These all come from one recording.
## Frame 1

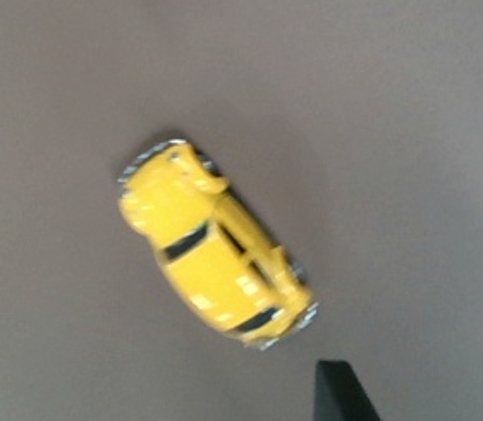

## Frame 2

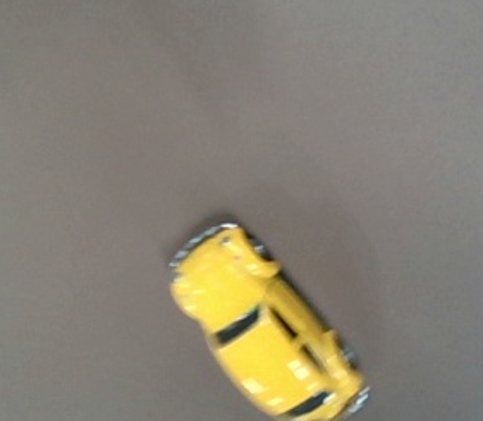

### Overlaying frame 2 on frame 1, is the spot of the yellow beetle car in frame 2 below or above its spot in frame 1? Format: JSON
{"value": "below"}

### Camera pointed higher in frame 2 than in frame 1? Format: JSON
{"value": "yes"}

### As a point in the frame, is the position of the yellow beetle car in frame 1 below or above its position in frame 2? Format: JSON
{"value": "above"}

